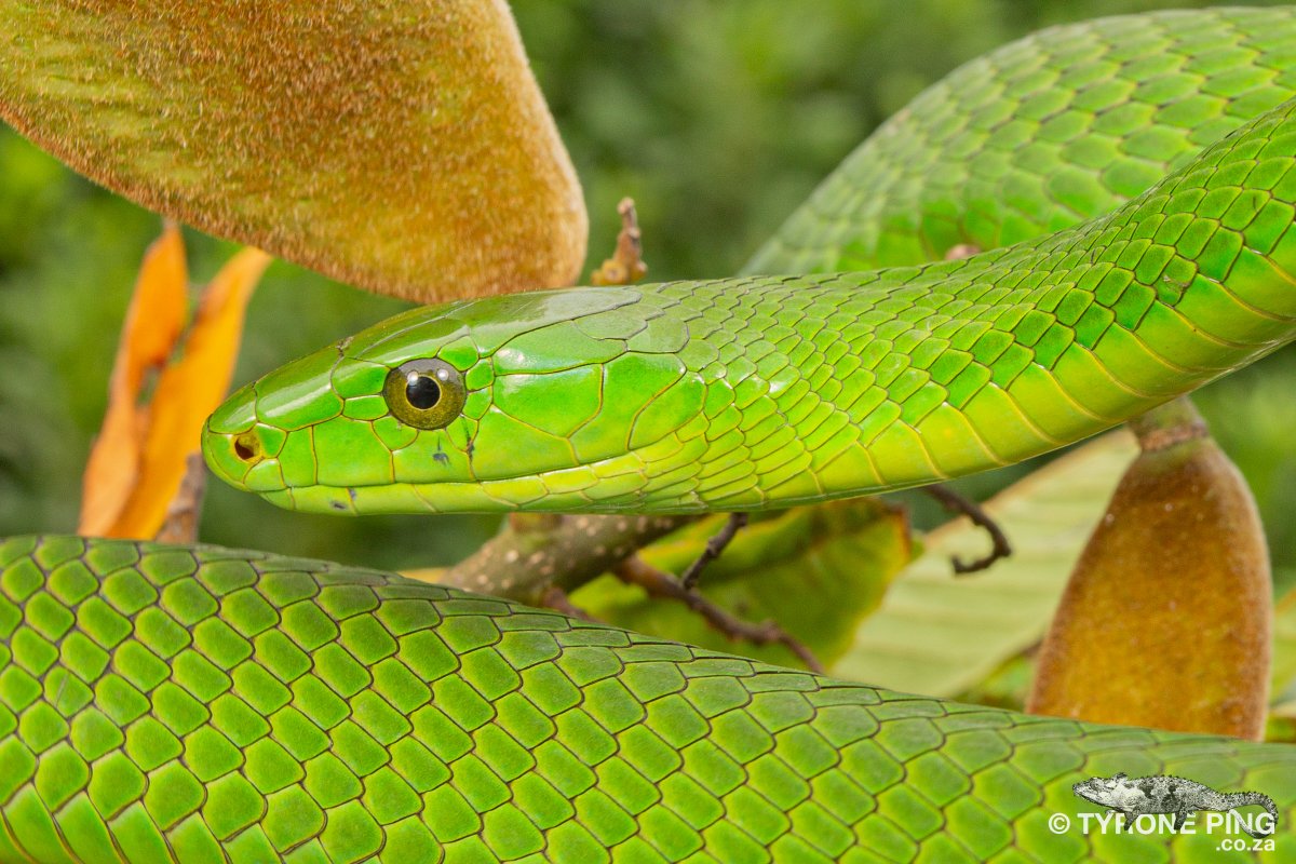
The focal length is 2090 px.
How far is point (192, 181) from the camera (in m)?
0.153
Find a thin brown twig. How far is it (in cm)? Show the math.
Position in the image: (555, 552)
Edge pixels: (439, 580), (689, 518)
Apparent size = sqrt((689 - 439)^2 + (580 - 518)^2) = 258 px
True size ≈ 2.2 cm
Depth = focal length * true size / apparent size = 2090 * 2.2 / 258 = 17.8 cm
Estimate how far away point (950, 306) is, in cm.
16.6
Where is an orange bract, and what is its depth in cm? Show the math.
Position in the image: (176, 394)
Edge pixels: (111, 534), (246, 248)
Apparent size = sqrt((246 - 111)^2 + (534 - 248)^2) = 316 px
True size ≈ 2.7 cm
Depth = focal length * true size / apparent size = 2090 * 2.7 / 316 = 17.9 cm
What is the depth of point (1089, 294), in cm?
15.6
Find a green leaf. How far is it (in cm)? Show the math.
Position in the image: (771, 579)
Edge pixels: (577, 605), (912, 553)
Apparent size = sqrt((912 - 577)^2 + (605 - 553)^2) = 339 px
True size ≈ 3.2 cm
Depth = focal length * true size / apparent size = 2090 * 3.2 / 339 = 19.7 cm
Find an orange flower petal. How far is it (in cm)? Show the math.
Position in the image: (131, 376)
Edge pixels: (92, 534), (175, 228)
Apparent size = sqrt((175 - 92)^2 + (534 - 228)^2) = 317 px
True size ≈ 2.7 cm
Depth = focal length * true size / apparent size = 2090 * 2.7 / 317 = 17.8 cm
